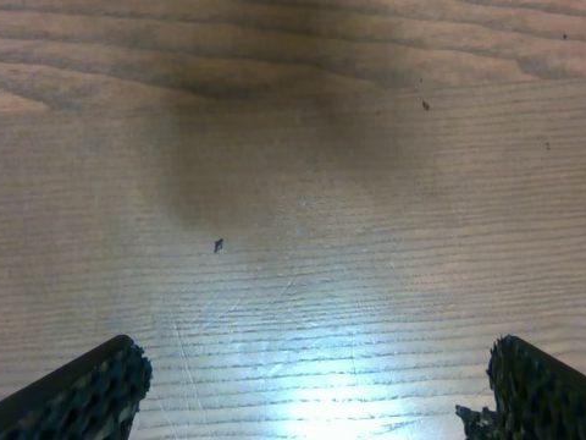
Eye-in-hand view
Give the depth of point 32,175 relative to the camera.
7.7 inches from the camera.

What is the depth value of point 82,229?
That's 7.8 inches.

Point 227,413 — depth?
I'd say 8.2 inches.

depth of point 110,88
About 7.7 inches.

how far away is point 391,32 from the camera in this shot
Somewhere near 7.9 inches.

